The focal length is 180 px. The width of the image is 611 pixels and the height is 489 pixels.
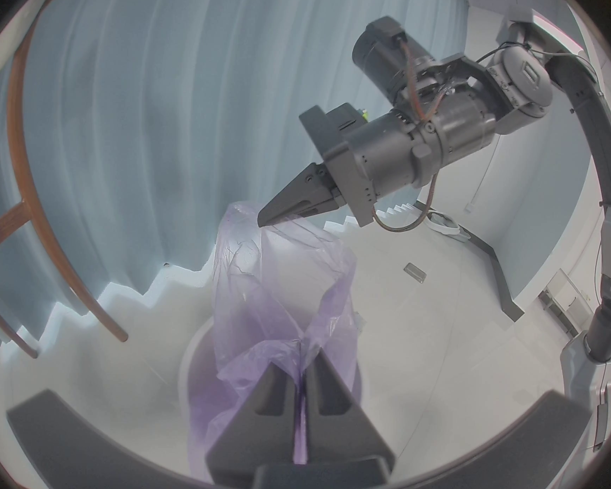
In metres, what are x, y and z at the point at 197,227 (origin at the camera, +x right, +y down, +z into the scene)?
(-0.301, -0.048, 0.458)

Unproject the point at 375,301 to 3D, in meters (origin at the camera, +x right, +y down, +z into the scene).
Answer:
(0.262, 0.211, 0.637)

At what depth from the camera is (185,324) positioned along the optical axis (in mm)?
407

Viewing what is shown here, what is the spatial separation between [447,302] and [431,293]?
96mm

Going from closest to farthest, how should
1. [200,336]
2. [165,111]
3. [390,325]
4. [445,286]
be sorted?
[200,336] < [165,111] < [390,325] < [445,286]

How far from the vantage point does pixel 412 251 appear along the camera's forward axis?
1.029 metres

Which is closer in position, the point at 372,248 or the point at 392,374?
the point at 392,374

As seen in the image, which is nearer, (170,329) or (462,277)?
(170,329)

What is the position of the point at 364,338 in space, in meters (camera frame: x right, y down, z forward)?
(0.182, 0.282, 0.502)

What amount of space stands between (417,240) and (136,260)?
1.482m

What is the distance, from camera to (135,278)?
366 millimetres

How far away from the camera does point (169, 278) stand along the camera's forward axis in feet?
1.665

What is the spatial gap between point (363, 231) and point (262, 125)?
845 mm

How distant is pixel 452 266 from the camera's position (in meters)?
1.013

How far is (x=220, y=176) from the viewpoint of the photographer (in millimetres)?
484

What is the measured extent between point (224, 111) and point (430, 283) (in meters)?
1.075

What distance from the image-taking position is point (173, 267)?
0.548m

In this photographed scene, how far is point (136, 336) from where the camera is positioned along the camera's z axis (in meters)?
0.326

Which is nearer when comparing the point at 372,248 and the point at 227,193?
the point at 227,193

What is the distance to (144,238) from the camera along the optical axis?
1.254 feet

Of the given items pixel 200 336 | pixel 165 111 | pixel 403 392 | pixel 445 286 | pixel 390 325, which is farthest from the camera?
pixel 445 286

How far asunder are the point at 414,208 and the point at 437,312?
1.522 metres

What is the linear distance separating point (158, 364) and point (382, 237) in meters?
1.176
